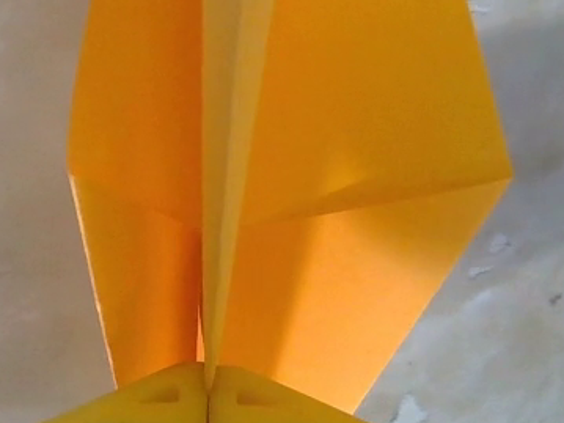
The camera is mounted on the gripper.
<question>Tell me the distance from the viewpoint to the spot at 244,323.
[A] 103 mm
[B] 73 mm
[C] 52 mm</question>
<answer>[A] 103 mm</answer>
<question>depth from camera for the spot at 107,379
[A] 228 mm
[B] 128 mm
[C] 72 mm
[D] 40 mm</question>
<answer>[B] 128 mm</answer>
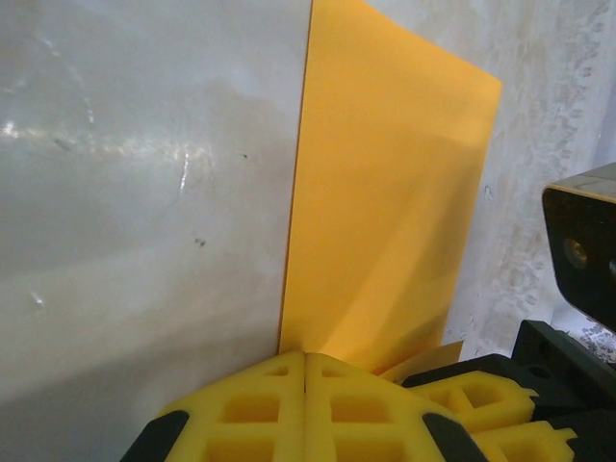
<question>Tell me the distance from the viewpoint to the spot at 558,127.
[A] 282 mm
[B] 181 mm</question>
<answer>[A] 282 mm</answer>
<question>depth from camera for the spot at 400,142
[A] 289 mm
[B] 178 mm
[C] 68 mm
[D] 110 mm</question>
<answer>[D] 110 mm</answer>
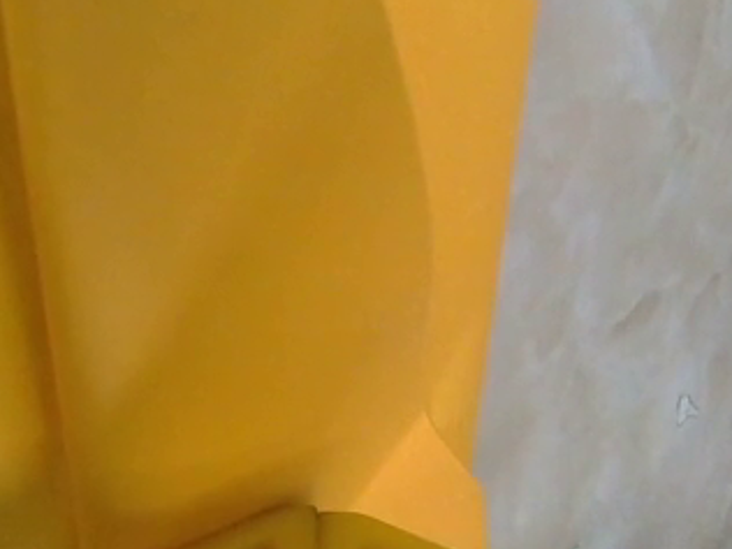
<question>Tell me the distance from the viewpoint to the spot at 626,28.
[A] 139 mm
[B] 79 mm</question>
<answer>[A] 139 mm</answer>
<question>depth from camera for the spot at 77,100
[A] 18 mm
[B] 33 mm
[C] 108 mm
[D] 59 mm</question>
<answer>[D] 59 mm</answer>
